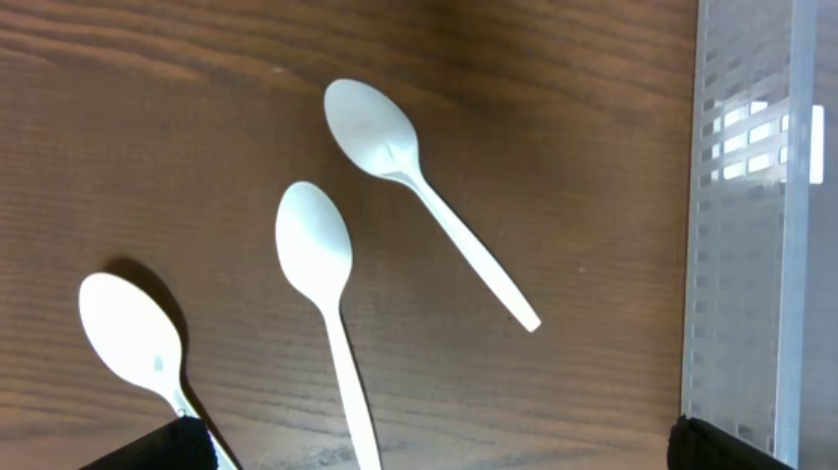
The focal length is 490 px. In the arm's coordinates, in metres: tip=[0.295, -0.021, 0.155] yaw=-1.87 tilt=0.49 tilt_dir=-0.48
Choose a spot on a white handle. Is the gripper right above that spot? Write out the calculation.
White handle: at (348, 381)
Going straight down, the gripper lands at: (400, 344)
Error right in the image ≈ -0.026 m
Error up in the image ≈ -0.020 m
Image right, in the arm's axes = (cos(yaw), sin(yaw)) = (cos(-1.87), sin(-1.87)) = (-0.295, -0.956)
Image up, in the arm's axes = (-sin(yaw), cos(yaw)) = (0.956, -0.295)
Move = error right * image right + error up * image up = -0.026 * (-0.295, -0.956) + (-0.020) * (0.956, -0.295) = (-0.011, 0.031) m
New position = tip + move = (0.295, -0.021) + (-0.011, 0.031) = (0.284, 0.010) m
Distance to move = sqrt((-0.011)^2 + 0.031^2) = 0.033 m
Lined up (within 0.02 m)? 0.033 >= 0.02, so no
